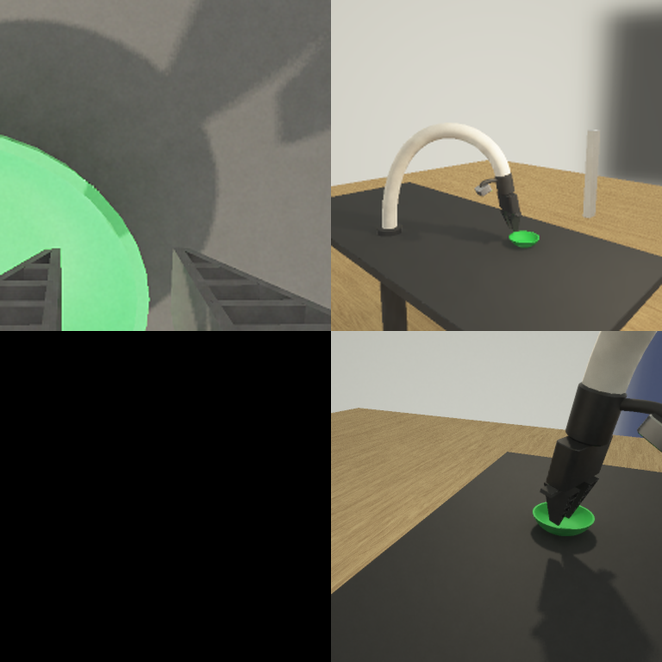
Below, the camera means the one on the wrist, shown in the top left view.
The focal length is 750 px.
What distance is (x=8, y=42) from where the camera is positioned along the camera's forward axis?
0.604 feet

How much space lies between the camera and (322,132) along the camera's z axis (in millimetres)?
203

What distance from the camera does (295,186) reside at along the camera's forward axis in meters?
0.21

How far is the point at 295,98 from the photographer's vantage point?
198 mm
